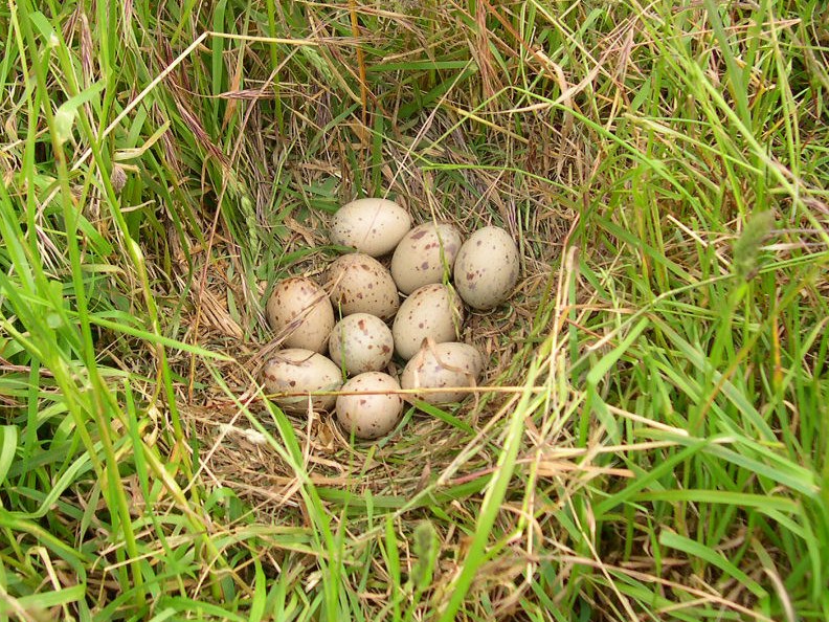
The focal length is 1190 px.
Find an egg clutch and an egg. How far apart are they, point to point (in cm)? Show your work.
Egg clutch: at (381, 307), depth ~ 54.2 cm
Egg: at (487, 268), depth ~ 51.3 cm
Difference in the image plane ~ 4.8 cm
Depth difference = 54.2 - 51.3 = 2.9 cm
Total distance = sqrt(difference in the image plane**2 + depth difference**2) = sqrt(4.8**2 + 2.9**2) = 5.6 cm
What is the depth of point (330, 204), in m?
0.56
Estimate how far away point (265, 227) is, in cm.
54.7
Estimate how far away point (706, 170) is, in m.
0.45
